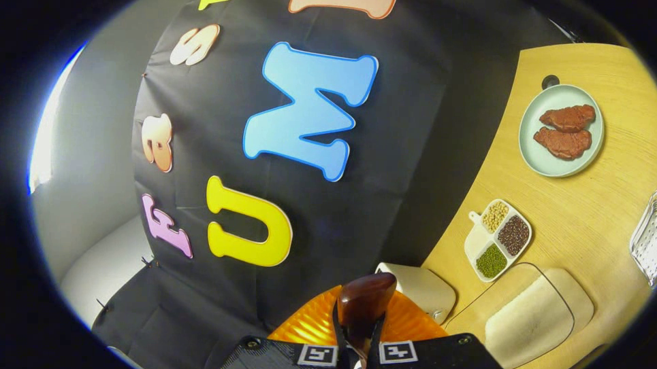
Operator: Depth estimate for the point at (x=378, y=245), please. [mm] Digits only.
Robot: 575
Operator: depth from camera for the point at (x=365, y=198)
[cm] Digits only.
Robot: 53.6
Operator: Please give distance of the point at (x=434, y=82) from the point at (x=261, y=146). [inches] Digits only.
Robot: 18.2
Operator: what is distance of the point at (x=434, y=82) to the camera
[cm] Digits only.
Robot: 40.0
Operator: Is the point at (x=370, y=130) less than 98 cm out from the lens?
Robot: Yes.
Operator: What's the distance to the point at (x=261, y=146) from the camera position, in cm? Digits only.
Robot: 55.2
